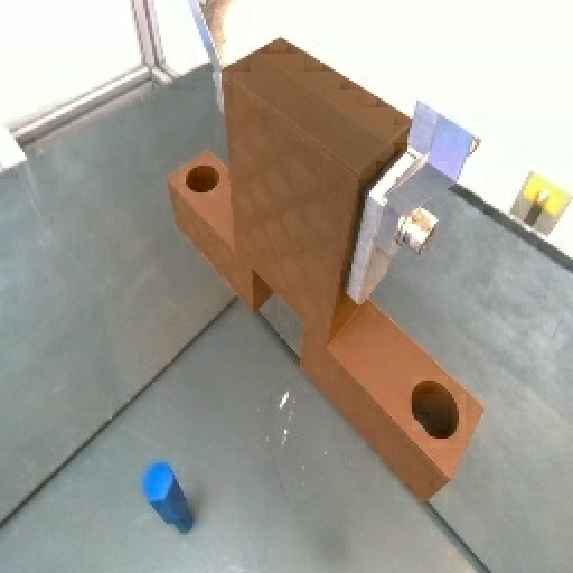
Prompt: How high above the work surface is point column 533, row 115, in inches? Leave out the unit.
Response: 6.8

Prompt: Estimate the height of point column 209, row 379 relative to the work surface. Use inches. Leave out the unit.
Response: 0.0

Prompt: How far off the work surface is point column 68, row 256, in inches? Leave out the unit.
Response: 4.1

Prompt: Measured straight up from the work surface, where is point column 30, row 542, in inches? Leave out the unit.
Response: 0.0

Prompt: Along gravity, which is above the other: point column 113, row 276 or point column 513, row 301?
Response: point column 513, row 301

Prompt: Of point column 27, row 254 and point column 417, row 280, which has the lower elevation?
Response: point column 417, row 280

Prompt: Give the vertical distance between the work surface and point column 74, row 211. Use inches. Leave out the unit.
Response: 4.8

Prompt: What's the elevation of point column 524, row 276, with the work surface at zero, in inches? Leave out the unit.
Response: 5.3

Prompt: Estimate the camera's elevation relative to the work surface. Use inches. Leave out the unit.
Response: 14.3

